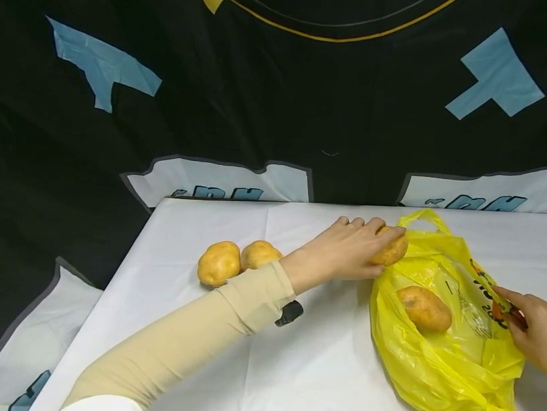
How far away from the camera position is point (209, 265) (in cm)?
54.1

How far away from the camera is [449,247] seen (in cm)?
54.2

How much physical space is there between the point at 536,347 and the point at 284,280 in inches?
12.14

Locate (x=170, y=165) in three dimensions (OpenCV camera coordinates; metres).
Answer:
(-0.204, -0.090, 0.687)

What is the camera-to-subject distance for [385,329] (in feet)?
1.364

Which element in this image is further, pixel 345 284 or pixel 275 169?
pixel 275 169

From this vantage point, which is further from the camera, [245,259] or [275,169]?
[275,169]

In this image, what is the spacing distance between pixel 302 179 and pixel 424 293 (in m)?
0.343

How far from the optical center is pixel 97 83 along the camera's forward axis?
487 millimetres

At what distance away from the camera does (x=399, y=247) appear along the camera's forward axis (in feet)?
1.463

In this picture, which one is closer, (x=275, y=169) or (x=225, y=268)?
(x=225, y=268)

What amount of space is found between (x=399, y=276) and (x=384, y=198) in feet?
0.628

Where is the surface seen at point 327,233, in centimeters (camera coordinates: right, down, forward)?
(6.8, 4.0, 40.5)

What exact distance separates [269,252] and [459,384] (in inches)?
12.88

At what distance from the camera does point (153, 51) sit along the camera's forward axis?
0.477m

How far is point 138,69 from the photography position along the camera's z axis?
19.95 inches

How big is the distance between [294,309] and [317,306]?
143 mm

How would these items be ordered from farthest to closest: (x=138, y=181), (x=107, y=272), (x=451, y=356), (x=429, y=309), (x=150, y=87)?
(x=138, y=181), (x=107, y=272), (x=150, y=87), (x=429, y=309), (x=451, y=356)

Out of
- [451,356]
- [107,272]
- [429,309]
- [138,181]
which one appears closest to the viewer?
[451,356]

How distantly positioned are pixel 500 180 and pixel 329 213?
351 mm

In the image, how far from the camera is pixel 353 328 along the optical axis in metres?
0.494

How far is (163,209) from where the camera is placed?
2.377ft

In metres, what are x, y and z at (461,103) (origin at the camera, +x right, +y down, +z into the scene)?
(0.278, -0.169, 0.454)
